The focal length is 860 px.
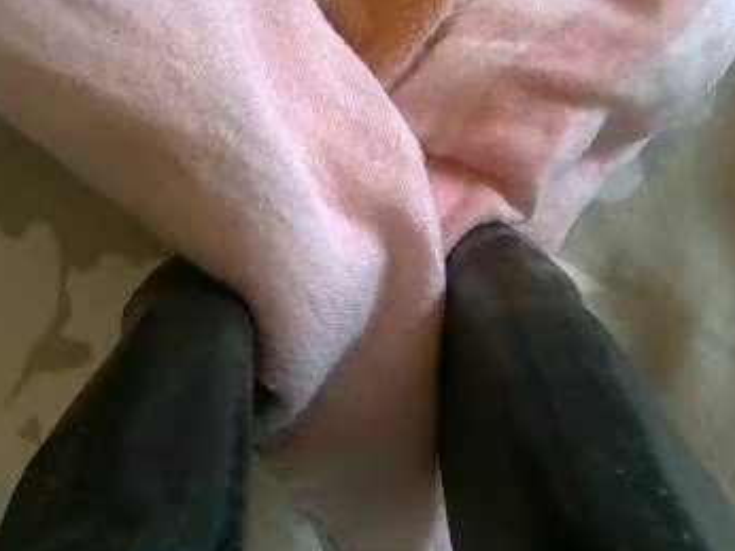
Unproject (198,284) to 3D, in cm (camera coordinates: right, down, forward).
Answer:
(-1.6, 0.1, 7.7)

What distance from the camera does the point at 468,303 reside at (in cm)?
8.4

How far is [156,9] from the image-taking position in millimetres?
75

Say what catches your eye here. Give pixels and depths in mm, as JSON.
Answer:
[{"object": "pink quilt", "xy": [313, 167], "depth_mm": 81}]

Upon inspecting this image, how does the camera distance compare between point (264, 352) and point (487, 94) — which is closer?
point (264, 352)

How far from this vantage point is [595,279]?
114 millimetres

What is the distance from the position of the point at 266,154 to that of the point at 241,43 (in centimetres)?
1.2

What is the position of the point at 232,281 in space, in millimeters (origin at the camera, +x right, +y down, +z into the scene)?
(-12, 1, 75)

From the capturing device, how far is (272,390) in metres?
0.080

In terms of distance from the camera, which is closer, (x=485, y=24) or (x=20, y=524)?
(x=20, y=524)

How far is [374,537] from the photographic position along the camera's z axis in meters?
0.105

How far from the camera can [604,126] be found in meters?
0.113

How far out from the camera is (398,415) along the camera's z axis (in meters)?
0.090

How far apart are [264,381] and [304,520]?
0.029m

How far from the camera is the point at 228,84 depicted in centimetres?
7.6

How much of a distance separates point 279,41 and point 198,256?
0.080 feet

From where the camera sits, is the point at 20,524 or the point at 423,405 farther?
the point at 423,405
